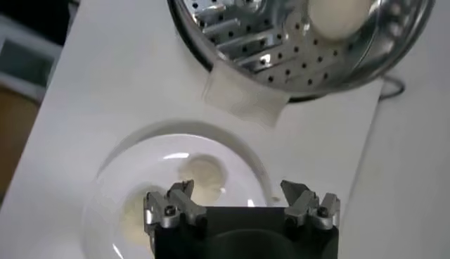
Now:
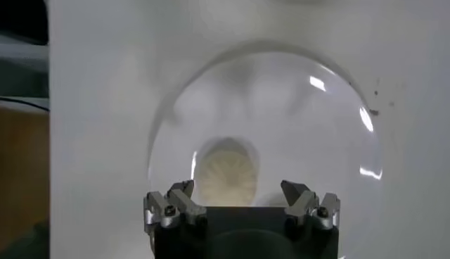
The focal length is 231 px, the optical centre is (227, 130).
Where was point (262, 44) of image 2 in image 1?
[207, 126]
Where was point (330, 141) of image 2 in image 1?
hidden
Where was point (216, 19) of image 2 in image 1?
[178, 99]
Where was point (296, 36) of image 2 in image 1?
[235, 126]
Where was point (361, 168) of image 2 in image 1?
hidden
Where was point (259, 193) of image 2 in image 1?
hidden
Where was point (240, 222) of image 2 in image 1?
on the gripper
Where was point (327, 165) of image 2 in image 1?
hidden
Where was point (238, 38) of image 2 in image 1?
[190, 117]
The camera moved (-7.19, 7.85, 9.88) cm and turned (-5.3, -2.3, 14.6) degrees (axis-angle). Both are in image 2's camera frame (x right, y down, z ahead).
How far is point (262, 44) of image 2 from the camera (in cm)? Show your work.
Same point in image 1: (207, 126)
Lens distortion: small
Corrected for the turn = (207, 126) rotated by (5.3, 2.3, -14.6) degrees = (213, 109)
Shift in y = 109 - 44 = 65 px
Pixels from centre = 109 - 130 = -21 px
Depth = (focal length * move down - pixels from centre * move ahead) / shift = (231 * 7.85 - (-21) * 9.88) / 65 = (1813.35 - (-207.48)) / 65 = 2020.83 / 65 = 31.1 cm
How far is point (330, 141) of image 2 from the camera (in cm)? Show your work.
Same point in image 1: hidden, so can't triangulate
Depth: about 32.7 cm
